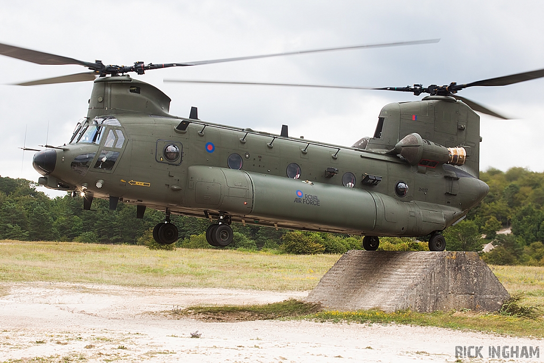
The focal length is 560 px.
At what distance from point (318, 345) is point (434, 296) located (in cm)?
661

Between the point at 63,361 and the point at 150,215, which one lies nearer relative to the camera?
the point at 63,361

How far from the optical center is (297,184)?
16.3m

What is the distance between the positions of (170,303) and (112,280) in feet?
30.3

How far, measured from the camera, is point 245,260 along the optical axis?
39.0 m

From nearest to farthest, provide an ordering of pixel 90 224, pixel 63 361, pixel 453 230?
pixel 63 361
pixel 453 230
pixel 90 224

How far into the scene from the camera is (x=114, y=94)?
15.3 metres

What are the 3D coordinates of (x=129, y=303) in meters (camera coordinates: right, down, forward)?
(-5.43, 4.63, 21.23)

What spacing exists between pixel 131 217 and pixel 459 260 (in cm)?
5251

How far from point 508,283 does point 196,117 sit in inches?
779

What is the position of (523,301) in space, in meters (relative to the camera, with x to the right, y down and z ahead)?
(9.27, 4.43, 20.58)

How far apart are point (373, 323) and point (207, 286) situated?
48.6 ft

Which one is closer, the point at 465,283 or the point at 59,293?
the point at 465,283

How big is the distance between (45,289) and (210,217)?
11.5 m

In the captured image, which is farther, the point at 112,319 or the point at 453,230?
the point at 453,230

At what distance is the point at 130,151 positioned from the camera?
14.4 metres

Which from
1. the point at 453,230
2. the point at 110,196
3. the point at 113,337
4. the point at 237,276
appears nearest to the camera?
the point at 113,337

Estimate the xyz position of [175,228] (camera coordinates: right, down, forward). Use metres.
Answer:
(-2.97, 1.44, 17.17)

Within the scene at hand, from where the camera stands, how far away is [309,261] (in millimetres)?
40250

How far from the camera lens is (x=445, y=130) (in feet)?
65.0

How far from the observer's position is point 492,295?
59.4ft

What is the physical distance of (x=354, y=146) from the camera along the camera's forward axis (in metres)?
20.3

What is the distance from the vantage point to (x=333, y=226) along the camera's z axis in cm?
1664
